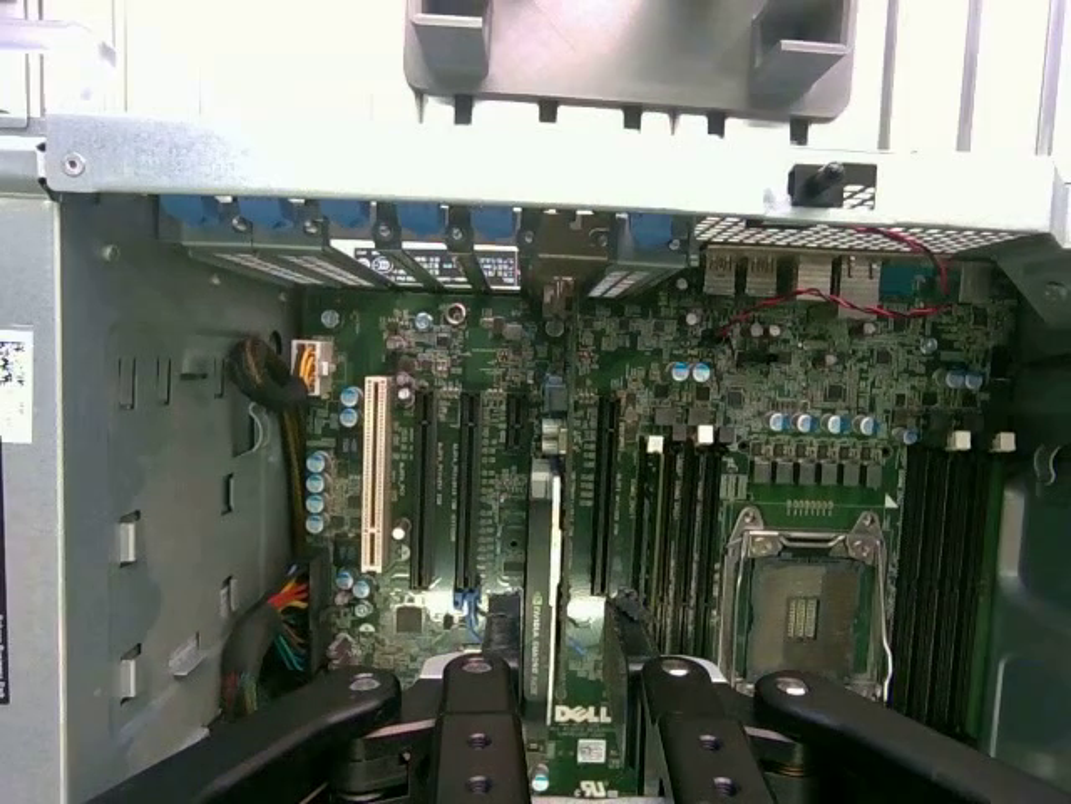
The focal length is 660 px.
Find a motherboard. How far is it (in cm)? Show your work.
Pixel: (696, 443)
Edges: (332, 553), (910, 504)
Size in pixels = √((910 - 332)² + (553 - 504)²) = 580 px
Physical size ≈ 26.7 cm
Distance = focal length · physical size / size in pixels = 660 · 26.7 / 580 = 30.4 cm
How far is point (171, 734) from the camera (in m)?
0.204
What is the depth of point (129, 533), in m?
0.177
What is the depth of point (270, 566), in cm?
28.0
